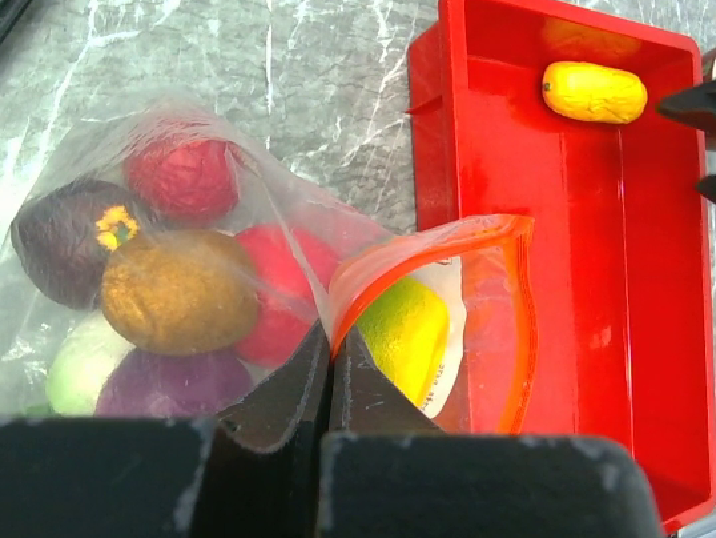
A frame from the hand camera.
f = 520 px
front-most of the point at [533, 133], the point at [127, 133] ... point at [127, 133]
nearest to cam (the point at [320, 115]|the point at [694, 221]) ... point at [320, 115]
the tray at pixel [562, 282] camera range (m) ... 0.488
